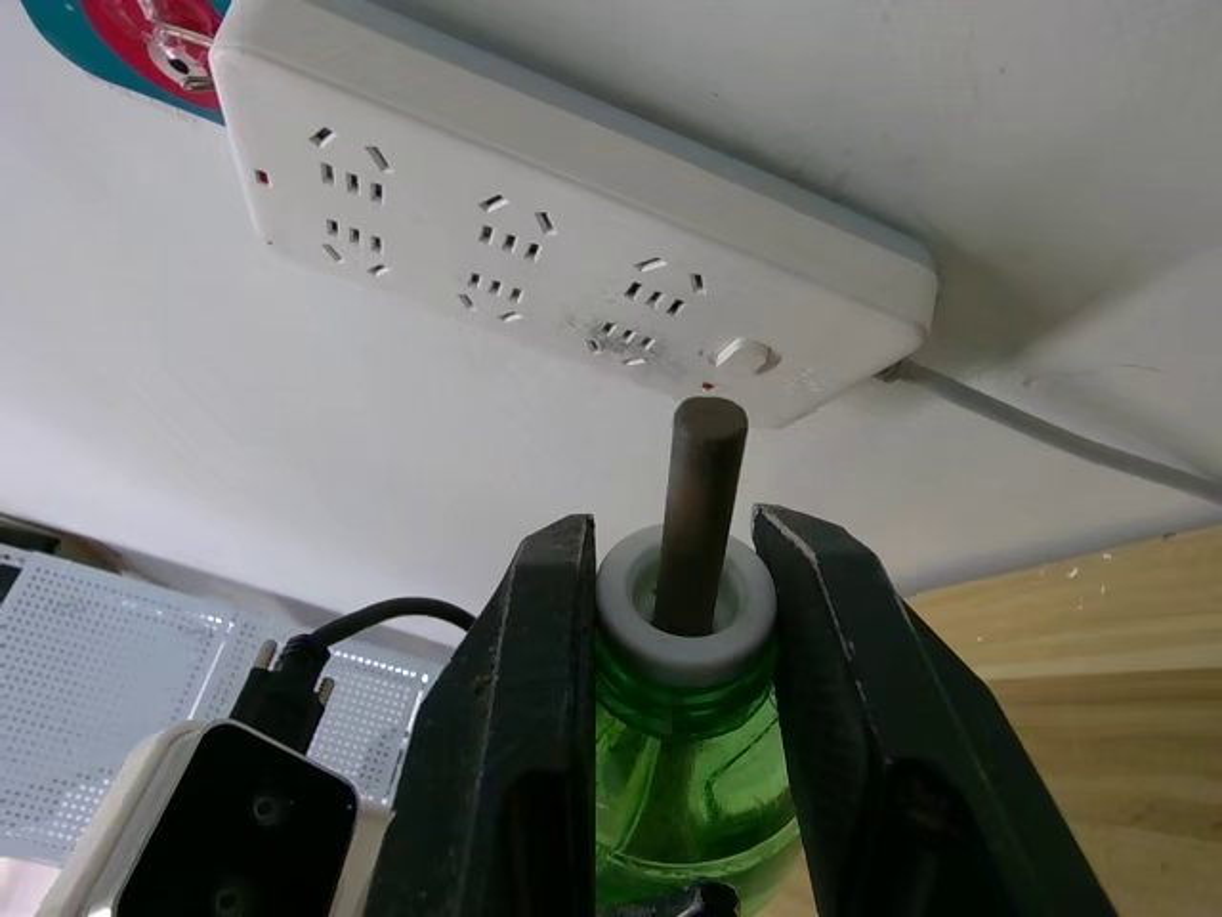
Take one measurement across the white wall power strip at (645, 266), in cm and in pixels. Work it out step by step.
Physical size: about 15.7 cm
Opposite edges: (215, 79), (879, 368)
Apparent size = sqrt((879 - 215)^2 + (368 - 79)^2) = 724 px
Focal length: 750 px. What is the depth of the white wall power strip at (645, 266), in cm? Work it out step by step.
Distance = focal length * physical size / apparent size = 750 * 15.7 / 724 = 16.3 cm
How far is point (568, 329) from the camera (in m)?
0.20
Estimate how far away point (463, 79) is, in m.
0.14
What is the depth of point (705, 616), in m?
0.08
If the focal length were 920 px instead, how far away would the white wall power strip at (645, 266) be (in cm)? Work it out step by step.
Distance = focal length * physical size / apparent size = 920 * 15.7 / 724 = 20.0 cm
